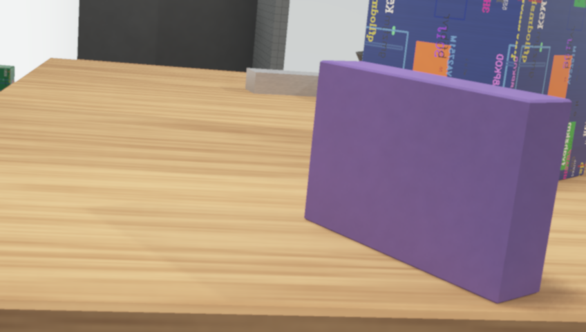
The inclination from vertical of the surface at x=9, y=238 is 90°.
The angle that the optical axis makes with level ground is 12°.
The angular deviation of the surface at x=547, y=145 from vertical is 0°.
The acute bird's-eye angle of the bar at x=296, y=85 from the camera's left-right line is 19°.
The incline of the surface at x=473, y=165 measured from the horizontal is 90°.
